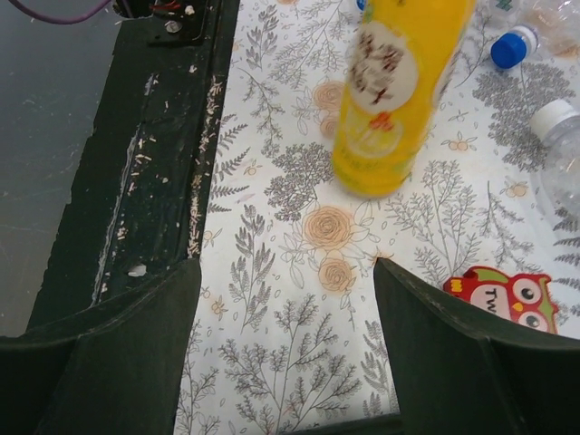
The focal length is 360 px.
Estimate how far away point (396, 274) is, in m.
0.123
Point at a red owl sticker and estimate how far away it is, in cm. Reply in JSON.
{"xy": [518, 298], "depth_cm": 24.4}
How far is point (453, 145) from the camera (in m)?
0.322
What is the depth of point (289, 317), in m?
0.274
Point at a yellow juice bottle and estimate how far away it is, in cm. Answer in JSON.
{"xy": [405, 54], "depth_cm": 19.0}
